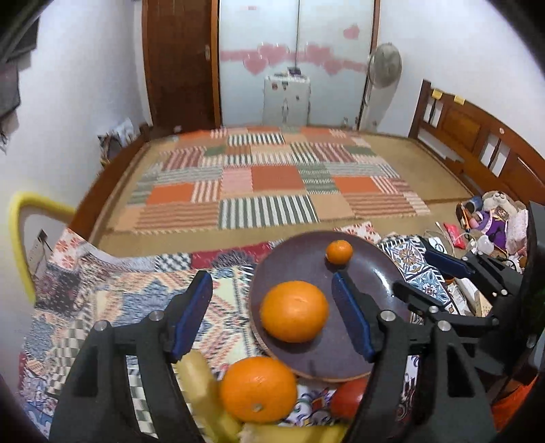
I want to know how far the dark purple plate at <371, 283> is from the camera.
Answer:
About 24.1 cm from the camera.
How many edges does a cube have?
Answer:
Twelve edges
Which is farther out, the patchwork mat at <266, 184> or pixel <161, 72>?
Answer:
That's pixel <161, 72>.
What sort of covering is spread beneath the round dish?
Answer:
It is a patchwork-patterned cloth.
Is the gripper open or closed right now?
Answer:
The gripper is open, with its jaws spread apart.
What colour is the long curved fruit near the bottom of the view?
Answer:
Yellow
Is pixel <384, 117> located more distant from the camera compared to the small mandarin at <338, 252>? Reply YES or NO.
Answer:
YES.
